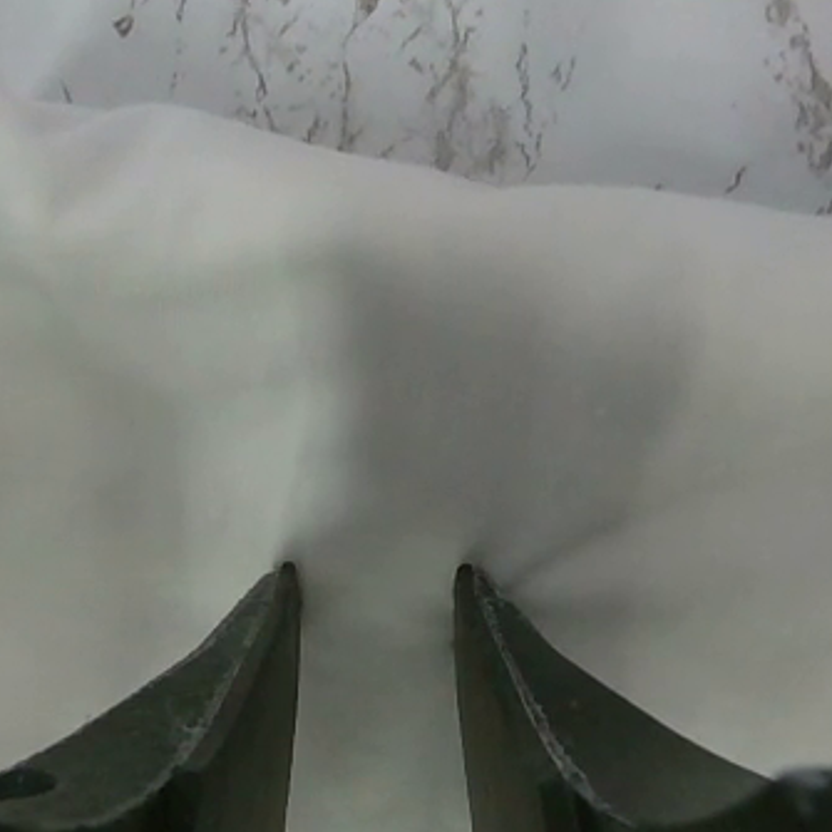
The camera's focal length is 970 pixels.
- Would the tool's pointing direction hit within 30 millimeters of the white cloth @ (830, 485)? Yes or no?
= no
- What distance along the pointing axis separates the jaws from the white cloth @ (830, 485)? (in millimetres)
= 6
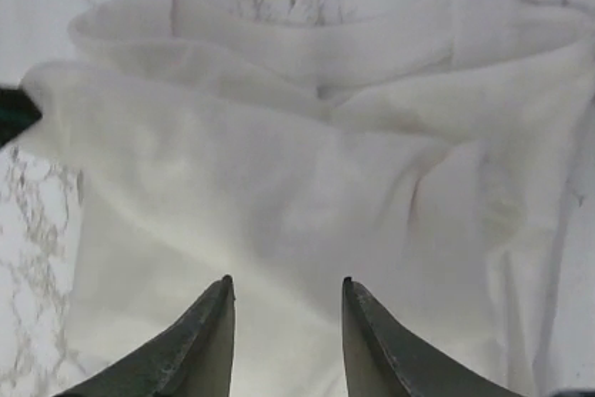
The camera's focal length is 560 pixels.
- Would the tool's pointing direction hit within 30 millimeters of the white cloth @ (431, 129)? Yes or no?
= no
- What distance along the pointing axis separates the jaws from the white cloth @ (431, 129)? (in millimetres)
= 94
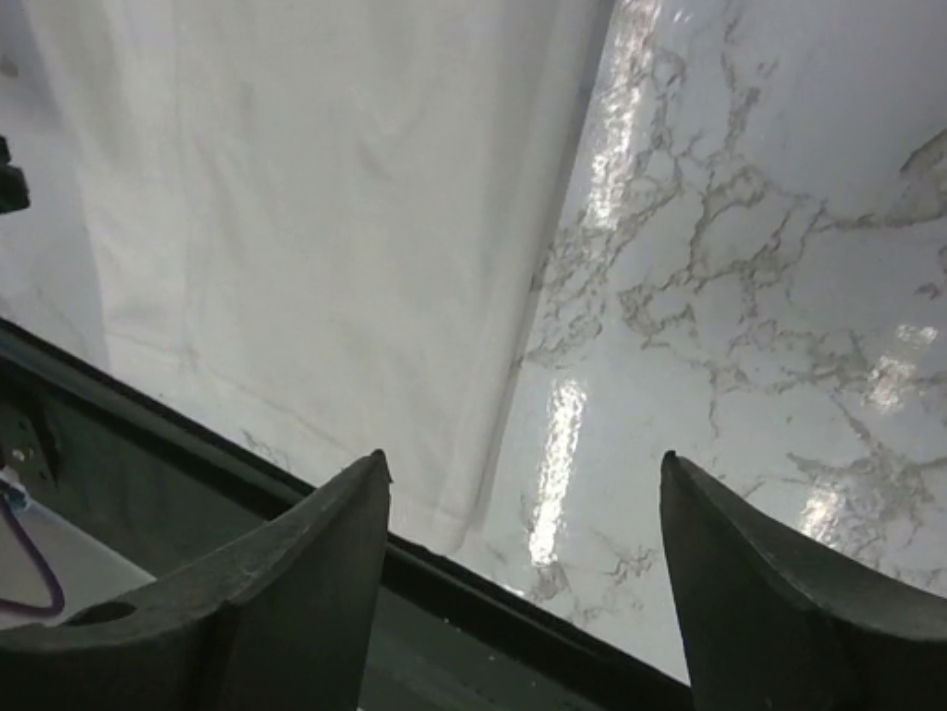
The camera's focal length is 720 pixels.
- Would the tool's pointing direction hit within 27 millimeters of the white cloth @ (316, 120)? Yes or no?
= no
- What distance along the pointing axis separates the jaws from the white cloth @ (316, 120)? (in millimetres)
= 105
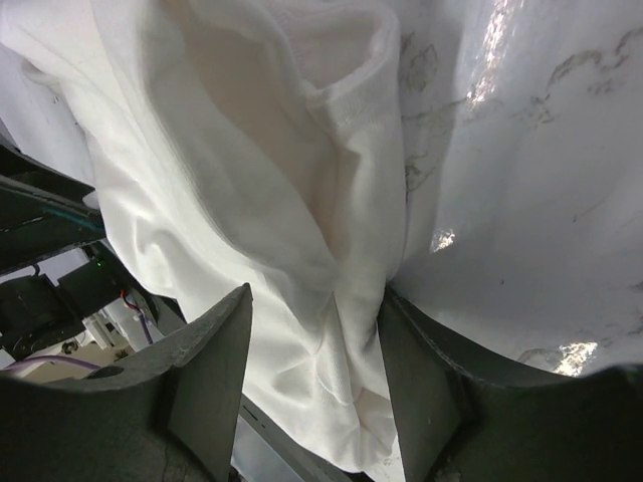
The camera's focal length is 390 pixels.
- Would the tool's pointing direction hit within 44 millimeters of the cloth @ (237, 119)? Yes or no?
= no
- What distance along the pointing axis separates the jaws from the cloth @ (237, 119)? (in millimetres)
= 19
